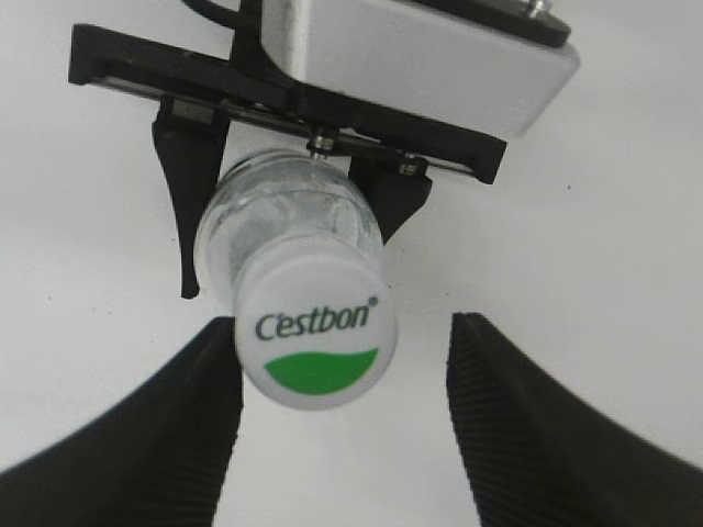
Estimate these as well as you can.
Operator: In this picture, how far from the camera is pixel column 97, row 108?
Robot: Approximately 9.5 inches
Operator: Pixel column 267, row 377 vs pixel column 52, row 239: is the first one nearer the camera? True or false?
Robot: True
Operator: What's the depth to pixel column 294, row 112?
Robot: Approximately 6.4 inches
